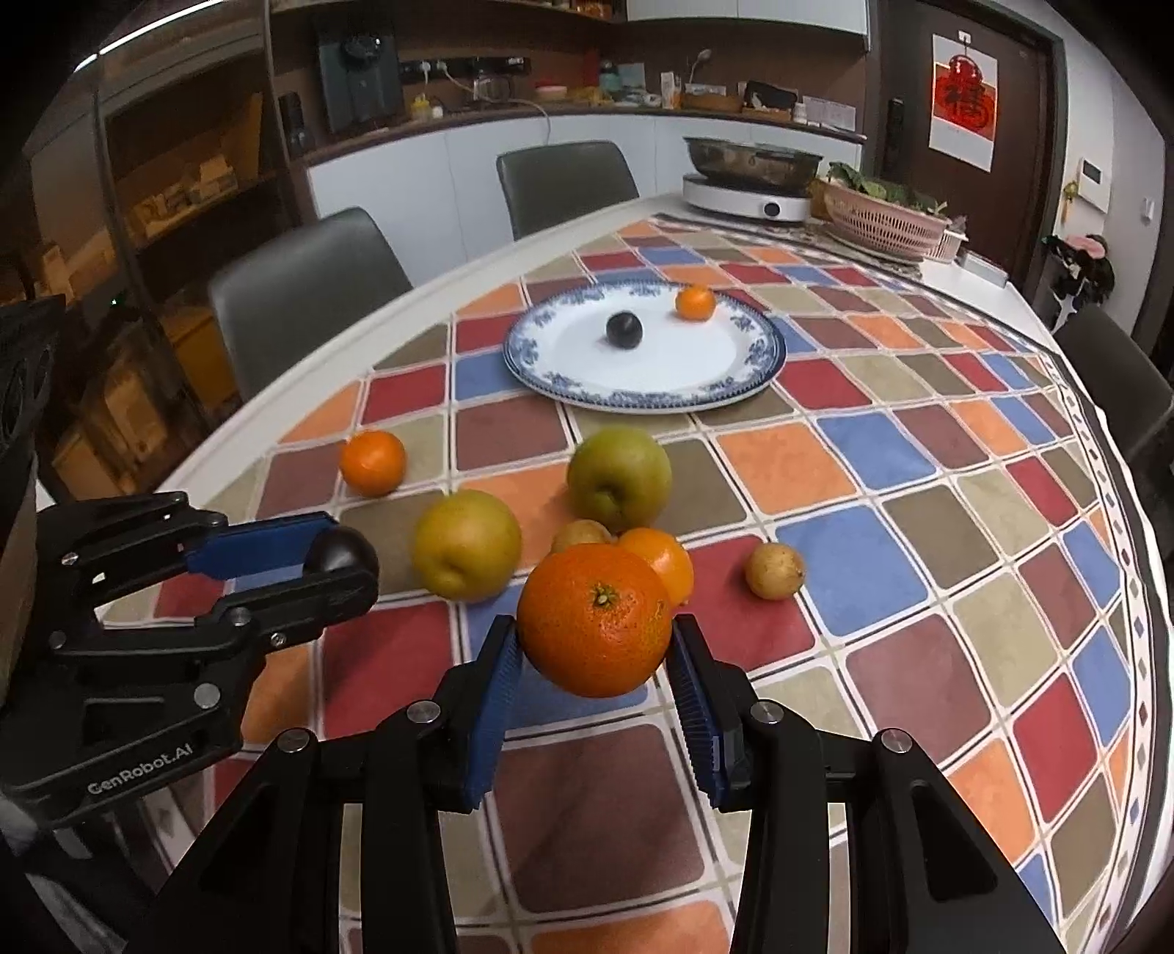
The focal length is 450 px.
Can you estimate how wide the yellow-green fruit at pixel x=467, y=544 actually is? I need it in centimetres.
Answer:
4.5 cm
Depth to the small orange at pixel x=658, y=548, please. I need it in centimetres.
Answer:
17.6 cm
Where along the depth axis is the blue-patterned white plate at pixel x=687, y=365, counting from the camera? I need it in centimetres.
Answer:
31.3 cm
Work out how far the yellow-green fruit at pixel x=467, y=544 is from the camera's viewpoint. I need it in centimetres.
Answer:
17.0 cm
